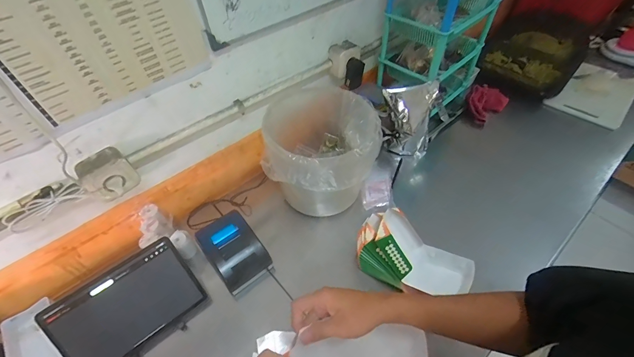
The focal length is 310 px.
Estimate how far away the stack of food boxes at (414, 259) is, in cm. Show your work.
Edges: (365, 220), (467, 293)
Physical size ~ 26.4 cm
Apparent size = sqrt((467 - 365)**2 + (293 - 220)**2) = 125 px
Depth = focal length * physical size / apparent size = 310 * 26.4 / 125 = 65.5 cm
